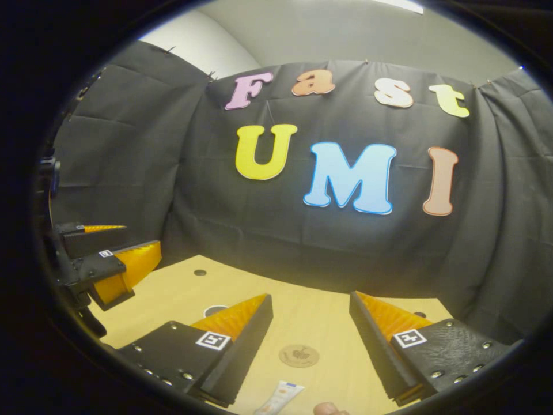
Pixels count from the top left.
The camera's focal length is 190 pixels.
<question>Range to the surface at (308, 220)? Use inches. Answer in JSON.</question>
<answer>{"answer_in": 29.1}</answer>
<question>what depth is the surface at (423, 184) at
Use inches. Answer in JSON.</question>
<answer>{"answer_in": 20.5}</answer>
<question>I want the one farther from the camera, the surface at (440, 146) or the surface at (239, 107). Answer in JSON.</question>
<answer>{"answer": "surface at (239, 107)"}</answer>
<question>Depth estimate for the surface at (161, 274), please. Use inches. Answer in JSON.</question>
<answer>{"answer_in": 22.2}</answer>
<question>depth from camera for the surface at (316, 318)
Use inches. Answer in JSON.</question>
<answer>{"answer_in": 17.7}</answer>
